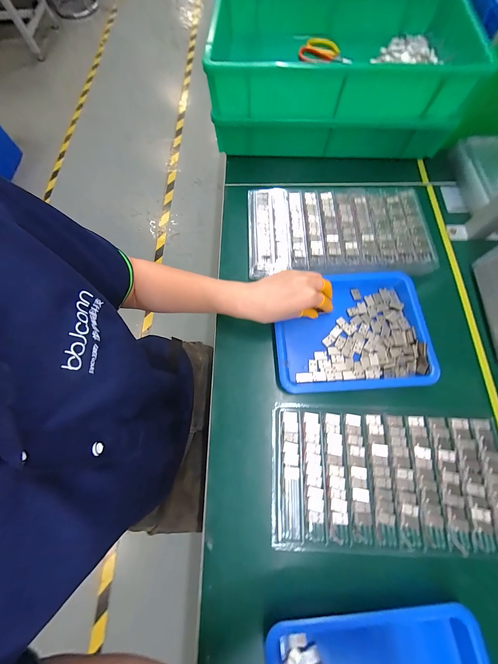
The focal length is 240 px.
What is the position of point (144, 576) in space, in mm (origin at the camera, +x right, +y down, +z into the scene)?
(-375, 883, 864)

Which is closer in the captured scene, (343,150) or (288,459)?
(288,459)

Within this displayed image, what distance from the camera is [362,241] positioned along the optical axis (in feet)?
1.279

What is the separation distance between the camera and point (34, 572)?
0.553 feet

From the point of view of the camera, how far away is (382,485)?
0.299m

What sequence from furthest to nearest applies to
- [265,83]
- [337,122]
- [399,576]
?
1. [337,122]
2. [265,83]
3. [399,576]

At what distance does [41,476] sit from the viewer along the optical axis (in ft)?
0.521

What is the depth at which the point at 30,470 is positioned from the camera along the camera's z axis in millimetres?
151

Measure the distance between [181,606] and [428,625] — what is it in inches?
35.46

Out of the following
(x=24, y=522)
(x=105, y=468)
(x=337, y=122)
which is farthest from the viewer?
(x=337, y=122)

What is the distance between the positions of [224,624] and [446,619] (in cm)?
23.3

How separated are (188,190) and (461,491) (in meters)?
1.741

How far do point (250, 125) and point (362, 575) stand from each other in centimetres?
67.6

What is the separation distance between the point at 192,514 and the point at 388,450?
1.225ft

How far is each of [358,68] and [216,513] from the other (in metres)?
0.642

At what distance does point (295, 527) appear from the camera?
28.9 centimetres

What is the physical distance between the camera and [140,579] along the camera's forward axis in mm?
857

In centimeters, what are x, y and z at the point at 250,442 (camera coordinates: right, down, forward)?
(0.3, 15.0, 32.6)

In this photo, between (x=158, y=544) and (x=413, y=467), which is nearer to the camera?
(x=413, y=467)

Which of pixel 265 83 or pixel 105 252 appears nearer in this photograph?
pixel 105 252

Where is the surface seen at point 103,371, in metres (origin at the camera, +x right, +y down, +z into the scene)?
(-0.132, 0.036, 0.218)

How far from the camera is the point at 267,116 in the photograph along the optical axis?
0.413 meters

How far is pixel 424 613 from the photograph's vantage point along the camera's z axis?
24.8 centimetres
